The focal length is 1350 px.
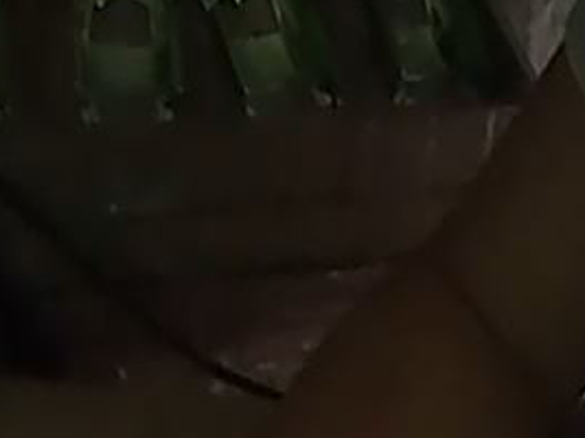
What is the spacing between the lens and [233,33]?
27.21 inches

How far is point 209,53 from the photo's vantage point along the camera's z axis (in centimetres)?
67.8

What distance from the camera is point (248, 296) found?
68.4 centimetres

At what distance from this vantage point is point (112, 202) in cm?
64.0

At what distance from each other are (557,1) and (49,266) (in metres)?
0.408

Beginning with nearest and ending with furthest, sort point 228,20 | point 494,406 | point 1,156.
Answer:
point 494,406 → point 1,156 → point 228,20

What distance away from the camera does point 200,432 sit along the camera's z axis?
74.0 centimetres

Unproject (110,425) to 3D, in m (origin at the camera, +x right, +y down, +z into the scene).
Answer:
(-0.096, 0.109, 0.712)

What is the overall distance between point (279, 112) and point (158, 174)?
2.68 inches

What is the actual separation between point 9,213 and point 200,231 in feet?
0.301

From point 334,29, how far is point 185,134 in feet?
0.342

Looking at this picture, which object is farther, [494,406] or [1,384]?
[1,384]

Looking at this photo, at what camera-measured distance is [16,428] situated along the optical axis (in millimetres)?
688

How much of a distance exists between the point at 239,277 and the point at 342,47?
130mm

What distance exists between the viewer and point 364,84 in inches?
26.83

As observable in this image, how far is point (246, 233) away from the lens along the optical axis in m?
0.659

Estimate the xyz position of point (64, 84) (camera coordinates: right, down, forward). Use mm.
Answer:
(-113, -67, 667)

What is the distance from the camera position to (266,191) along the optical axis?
0.652m

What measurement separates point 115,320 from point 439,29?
0.756 ft

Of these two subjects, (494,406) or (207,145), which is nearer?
(494,406)

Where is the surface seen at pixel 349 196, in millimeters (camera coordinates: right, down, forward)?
(28, -11, 656)

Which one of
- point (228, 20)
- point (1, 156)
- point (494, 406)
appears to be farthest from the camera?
point (228, 20)

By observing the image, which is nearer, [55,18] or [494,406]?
[494,406]
